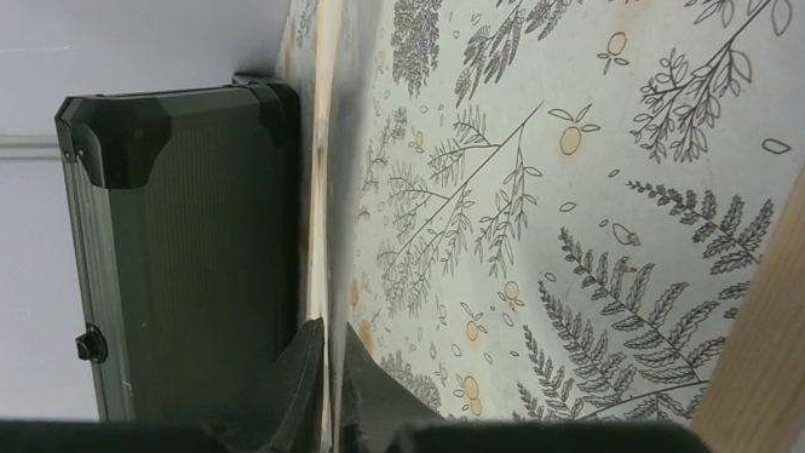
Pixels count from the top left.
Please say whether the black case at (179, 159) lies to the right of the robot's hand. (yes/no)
no
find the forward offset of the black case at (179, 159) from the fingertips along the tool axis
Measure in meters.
0.200 meters
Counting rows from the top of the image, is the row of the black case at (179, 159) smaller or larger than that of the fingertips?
smaller
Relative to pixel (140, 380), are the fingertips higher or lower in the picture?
higher
